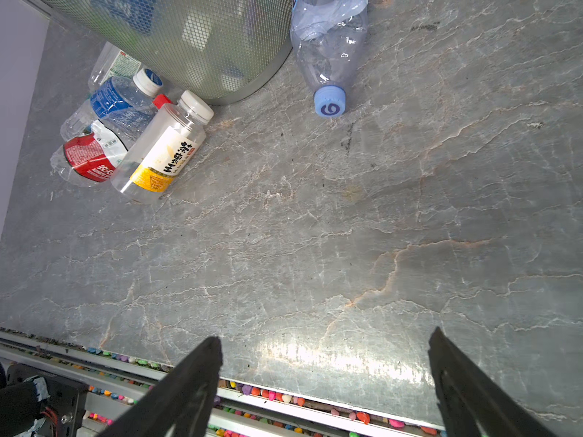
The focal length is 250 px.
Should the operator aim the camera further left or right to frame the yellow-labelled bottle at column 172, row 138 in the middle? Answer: left
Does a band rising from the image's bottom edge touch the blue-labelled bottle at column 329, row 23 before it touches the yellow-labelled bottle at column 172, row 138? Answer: no
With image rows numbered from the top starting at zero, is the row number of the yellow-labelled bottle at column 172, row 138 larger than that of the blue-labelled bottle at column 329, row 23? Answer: yes
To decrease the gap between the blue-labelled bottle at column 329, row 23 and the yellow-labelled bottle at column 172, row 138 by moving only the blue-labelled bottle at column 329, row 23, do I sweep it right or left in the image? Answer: left
